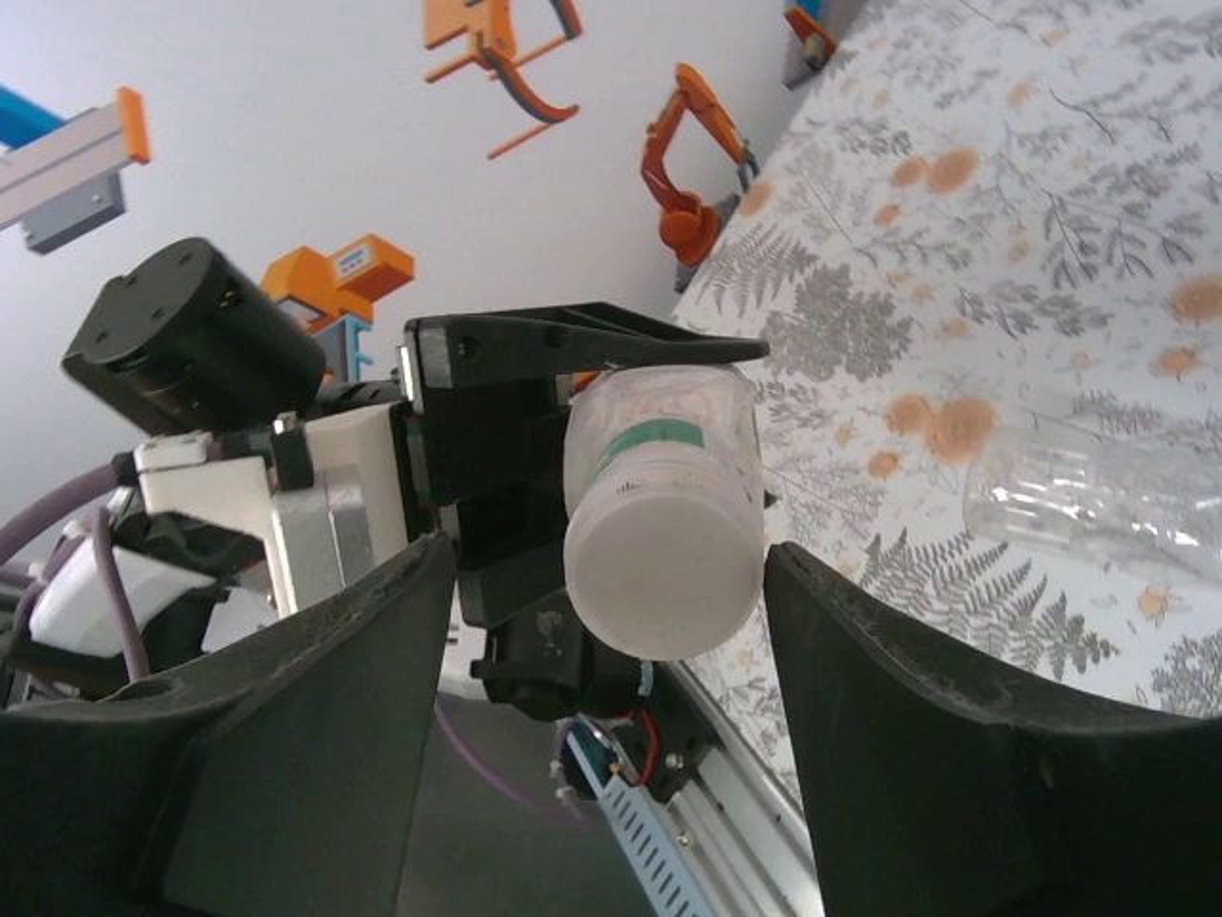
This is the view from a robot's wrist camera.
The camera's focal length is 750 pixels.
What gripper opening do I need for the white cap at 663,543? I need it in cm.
3.8 cm.
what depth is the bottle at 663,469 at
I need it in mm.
146 mm.
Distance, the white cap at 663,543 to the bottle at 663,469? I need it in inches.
0.6 in.
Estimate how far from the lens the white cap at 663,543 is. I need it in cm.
14.3 cm.
